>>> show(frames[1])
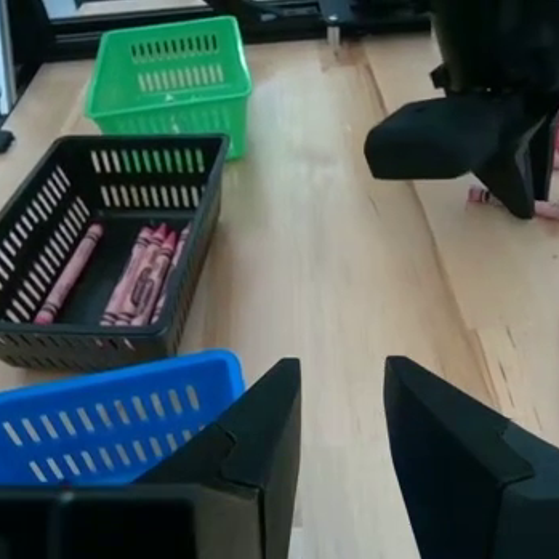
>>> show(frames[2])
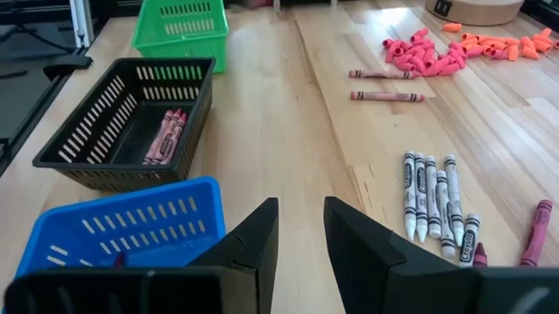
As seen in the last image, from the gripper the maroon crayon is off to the right.
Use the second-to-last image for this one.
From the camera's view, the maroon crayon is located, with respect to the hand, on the left.
